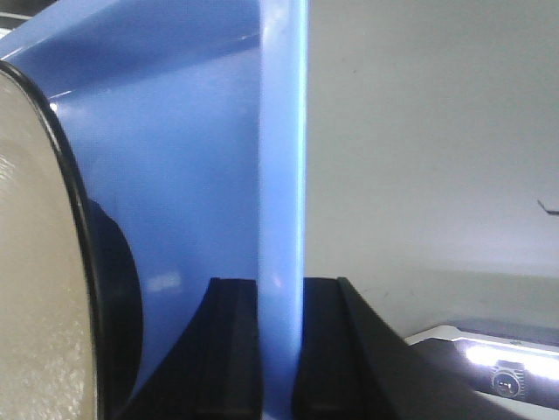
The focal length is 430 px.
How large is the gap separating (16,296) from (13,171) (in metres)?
0.054

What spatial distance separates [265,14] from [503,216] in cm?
104.0

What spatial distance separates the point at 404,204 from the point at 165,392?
3.646 feet

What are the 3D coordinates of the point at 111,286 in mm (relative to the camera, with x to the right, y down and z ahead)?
(-58, 31, 150)

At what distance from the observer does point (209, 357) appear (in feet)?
0.261

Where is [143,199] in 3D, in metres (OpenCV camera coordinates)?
(-0.076, 0.002, 0.244)

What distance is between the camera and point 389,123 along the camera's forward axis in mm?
1127

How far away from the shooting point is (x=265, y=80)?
4.27 inches

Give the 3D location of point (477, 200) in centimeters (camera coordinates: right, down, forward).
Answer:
(47.0, 1.0, 103.2)

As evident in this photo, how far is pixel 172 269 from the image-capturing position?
0.226 metres

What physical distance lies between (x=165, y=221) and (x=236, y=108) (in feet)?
0.253

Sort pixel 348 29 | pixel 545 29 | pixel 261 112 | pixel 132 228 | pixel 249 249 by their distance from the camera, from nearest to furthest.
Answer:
pixel 261 112, pixel 249 249, pixel 132 228, pixel 545 29, pixel 348 29

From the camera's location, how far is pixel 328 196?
1.245m

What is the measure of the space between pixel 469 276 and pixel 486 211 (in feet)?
0.545

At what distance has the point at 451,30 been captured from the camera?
1031 mm

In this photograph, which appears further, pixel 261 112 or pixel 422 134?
pixel 422 134

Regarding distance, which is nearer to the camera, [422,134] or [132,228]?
[132,228]

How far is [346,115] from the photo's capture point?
118.1cm

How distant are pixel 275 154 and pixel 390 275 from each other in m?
1.120

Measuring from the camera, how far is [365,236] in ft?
3.909

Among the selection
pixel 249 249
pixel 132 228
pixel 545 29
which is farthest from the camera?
pixel 545 29

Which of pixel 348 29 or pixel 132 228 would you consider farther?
pixel 348 29

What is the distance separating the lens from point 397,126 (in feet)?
3.657
